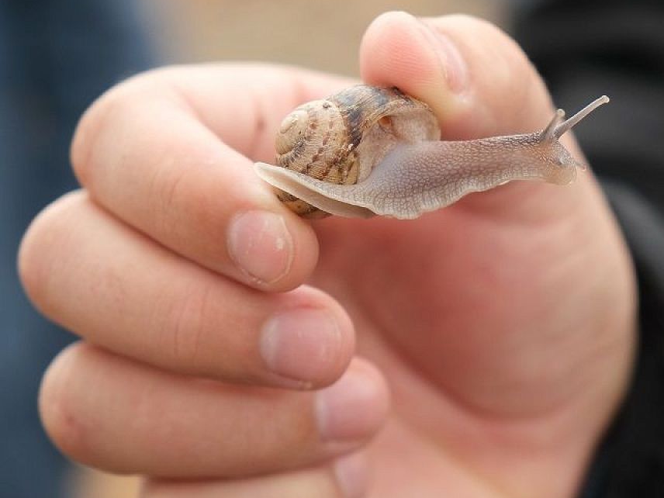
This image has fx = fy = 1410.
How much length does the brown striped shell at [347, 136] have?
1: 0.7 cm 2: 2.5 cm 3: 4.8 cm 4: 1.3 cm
2
